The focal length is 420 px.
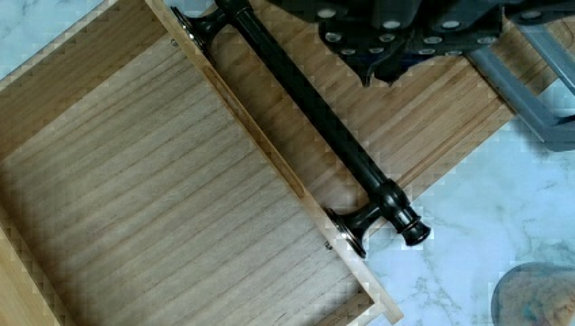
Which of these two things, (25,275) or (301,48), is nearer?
(25,275)

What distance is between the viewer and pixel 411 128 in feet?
1.382

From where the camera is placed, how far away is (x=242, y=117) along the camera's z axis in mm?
353

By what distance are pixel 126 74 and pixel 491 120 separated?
0.379 metres

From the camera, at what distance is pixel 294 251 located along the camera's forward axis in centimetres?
41.2

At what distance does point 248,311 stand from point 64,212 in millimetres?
217

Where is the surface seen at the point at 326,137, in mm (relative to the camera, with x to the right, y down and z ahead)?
(28, -18, 368)

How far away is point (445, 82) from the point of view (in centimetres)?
42.4

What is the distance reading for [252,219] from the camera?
420 millimetres

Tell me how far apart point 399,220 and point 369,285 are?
6.2 centimetres

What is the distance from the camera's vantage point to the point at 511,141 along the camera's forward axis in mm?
420

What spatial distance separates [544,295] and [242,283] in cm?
26.1

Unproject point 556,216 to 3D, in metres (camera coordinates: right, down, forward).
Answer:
(0.255, 0.056, 0.408)

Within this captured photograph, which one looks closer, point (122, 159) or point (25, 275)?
point (25, 275)

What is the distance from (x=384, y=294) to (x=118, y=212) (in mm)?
277

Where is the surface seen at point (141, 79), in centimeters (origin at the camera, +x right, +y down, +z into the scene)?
(-16.2, -8.4, 44.7)

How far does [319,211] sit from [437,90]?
0.632ft

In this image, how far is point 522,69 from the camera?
0.417 meters

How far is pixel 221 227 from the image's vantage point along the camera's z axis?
420 mm

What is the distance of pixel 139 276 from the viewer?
1.383 feet
